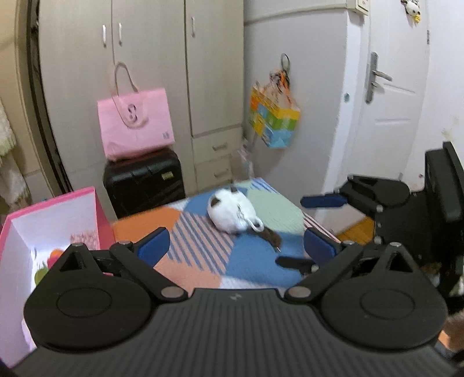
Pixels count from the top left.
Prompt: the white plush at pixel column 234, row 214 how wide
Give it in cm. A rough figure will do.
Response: About 7 cm.

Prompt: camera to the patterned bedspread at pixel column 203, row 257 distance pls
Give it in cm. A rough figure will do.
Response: About 33 cm.

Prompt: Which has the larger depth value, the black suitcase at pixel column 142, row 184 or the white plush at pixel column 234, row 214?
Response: The black suitcase.

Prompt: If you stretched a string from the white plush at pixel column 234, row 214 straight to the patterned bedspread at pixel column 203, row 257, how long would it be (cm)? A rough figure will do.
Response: About 9 cm.

